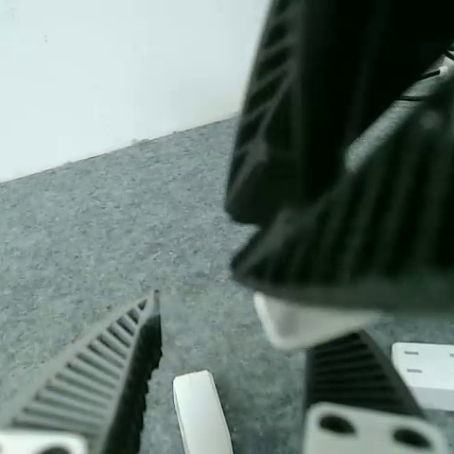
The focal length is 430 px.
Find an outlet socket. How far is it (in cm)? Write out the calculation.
Position in the image: (449, 377)
Edges: (448, 411), (452, 345)
Size in the image = sqrt((452 - 448)^2 + (411 - 345)^2) = 66 px
Physical size ≈ 3.4 cm
Distance from the camera = focal length * physical size / size in the image = 430 * 3.4 / 66 = 22.2 cm
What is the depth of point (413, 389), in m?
0.221
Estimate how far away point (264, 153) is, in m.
0.062
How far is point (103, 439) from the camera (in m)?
0.074
